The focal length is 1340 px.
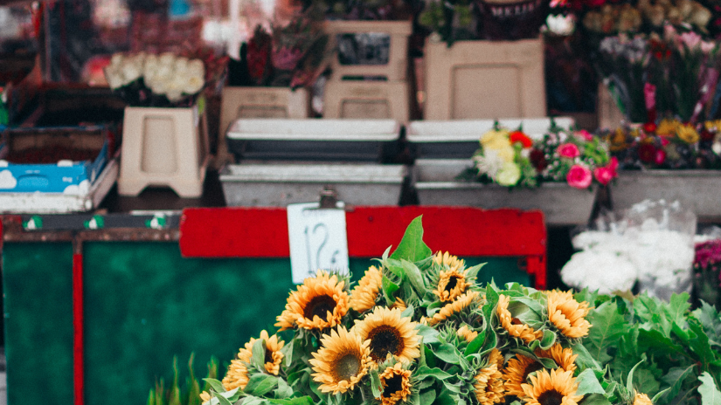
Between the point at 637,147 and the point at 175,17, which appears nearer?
the point at 637,147

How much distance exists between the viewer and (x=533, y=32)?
19.0 ft

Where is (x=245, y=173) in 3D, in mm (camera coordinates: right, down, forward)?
(-415, -106, 4991)

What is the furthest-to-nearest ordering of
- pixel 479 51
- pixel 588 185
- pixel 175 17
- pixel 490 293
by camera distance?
pixel 175 17 → pixel 479 51 → pixel 588 185 → pixel 490 293

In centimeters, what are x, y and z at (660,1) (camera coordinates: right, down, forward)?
(124, -84, 547)

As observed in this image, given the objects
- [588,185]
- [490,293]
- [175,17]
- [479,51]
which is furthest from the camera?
[175,17]

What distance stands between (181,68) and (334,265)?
1.22m

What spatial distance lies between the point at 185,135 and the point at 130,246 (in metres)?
0.56

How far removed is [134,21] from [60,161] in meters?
9.88

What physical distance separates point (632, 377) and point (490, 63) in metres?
2.95

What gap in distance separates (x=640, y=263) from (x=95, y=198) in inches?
79.1

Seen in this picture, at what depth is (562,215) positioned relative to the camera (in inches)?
196

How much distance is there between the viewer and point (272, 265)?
4951mm

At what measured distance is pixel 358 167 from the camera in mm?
5037

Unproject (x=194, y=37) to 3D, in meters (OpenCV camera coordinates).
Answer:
(-1.63, -1.65, 13.73)

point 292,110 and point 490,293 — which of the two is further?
point 292,110

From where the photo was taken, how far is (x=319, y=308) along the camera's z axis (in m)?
2.87

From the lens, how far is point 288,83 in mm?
5793

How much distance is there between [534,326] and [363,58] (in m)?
3.21

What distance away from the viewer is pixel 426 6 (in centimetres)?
583

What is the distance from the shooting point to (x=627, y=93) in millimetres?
5411

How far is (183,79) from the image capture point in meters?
5.42
